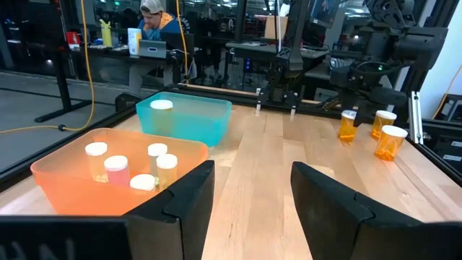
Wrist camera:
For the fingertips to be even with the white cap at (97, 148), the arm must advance 19.6 cm.
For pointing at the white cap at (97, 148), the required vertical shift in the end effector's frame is down.
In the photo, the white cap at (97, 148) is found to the left of the gripper.
